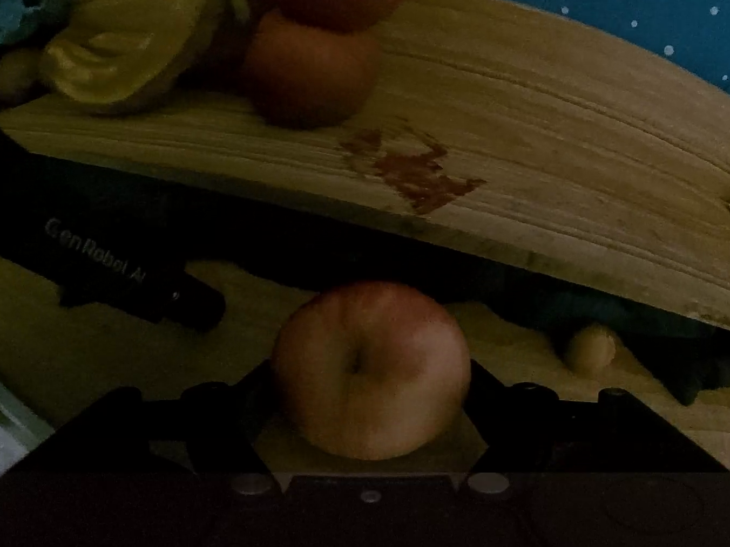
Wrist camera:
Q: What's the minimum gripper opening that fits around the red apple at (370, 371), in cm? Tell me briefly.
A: The width of the red apple at (370, 371) is 5.6 cm.
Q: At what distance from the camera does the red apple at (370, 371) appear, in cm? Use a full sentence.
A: The range from the camera to the red apple at (370, 371) is 10.6 cm.
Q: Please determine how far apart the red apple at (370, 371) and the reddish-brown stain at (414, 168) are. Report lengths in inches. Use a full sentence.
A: Measured point to point, the red apple at (370, 371) and the reddish-brown stain at (414, 168) are 3.9 in apart.
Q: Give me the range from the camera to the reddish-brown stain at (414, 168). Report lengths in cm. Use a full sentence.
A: Measured from the camera, the reddish-brown stain at (414, 168) is 17.3 cm away.
